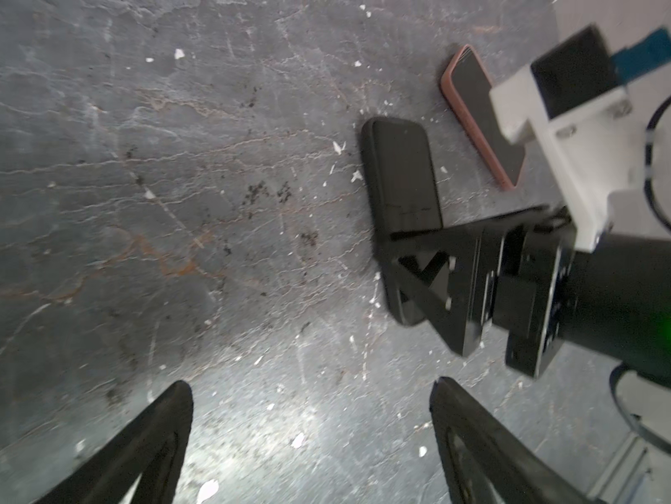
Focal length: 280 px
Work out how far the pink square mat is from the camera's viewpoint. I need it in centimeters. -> I don't see any pink square mat in this image.
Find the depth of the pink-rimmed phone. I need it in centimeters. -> The camera is 30.8 cm from the pink-rimmed phone.
